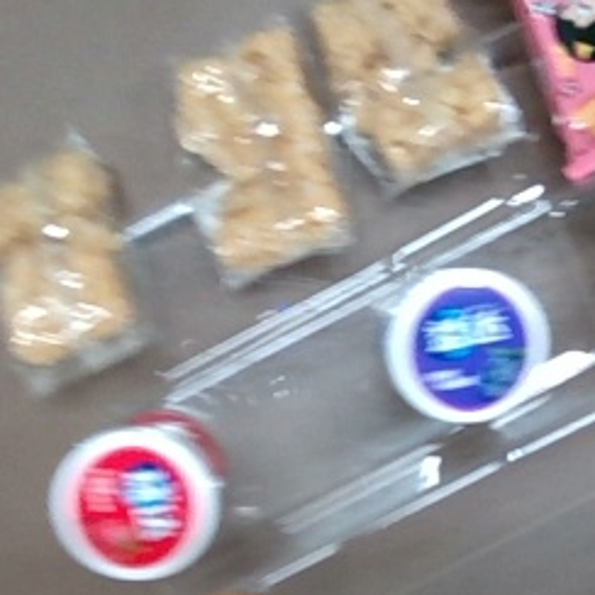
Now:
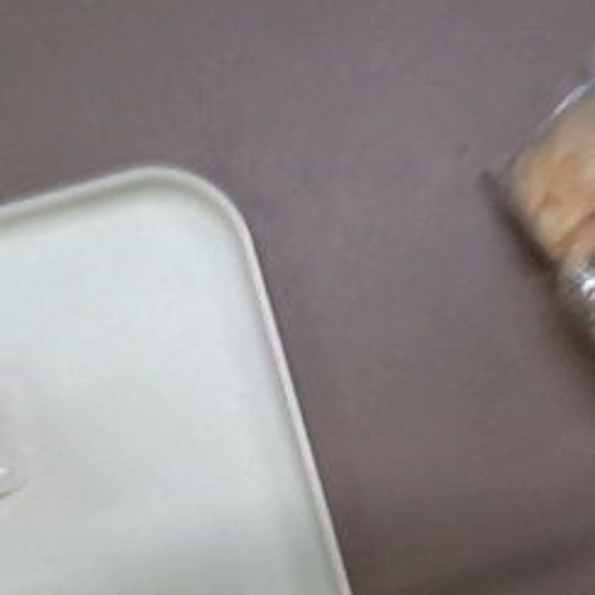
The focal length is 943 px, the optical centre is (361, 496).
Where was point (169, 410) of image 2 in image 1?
out of view
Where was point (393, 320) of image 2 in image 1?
out of view
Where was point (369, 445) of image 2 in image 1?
out of view
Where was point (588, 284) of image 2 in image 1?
out of view
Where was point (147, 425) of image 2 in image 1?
out of view
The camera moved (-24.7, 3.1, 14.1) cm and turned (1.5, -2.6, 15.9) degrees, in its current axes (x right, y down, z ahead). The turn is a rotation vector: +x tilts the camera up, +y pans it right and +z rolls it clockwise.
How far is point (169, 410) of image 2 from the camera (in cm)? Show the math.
In image 1: out of view, so can't triangulate
Estimated depth ≈ 34.6 cm
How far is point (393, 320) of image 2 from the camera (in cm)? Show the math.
In image 1: out of view, so can't triangulate
Estimated depth ≈ 34.9 cm
